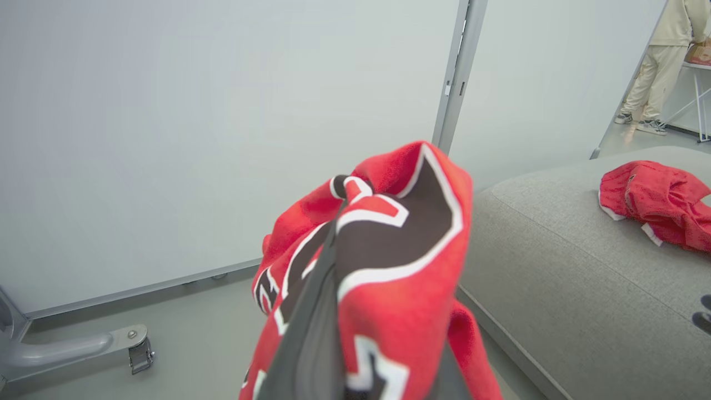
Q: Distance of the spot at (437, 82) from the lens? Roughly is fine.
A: 26 in
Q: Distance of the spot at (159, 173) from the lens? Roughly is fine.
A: 19 in
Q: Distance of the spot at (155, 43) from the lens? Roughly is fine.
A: 15 in
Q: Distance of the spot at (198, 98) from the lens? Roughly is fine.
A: 18 in
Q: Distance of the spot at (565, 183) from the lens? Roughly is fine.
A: 21 in
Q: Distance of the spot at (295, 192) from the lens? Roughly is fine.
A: 25 in
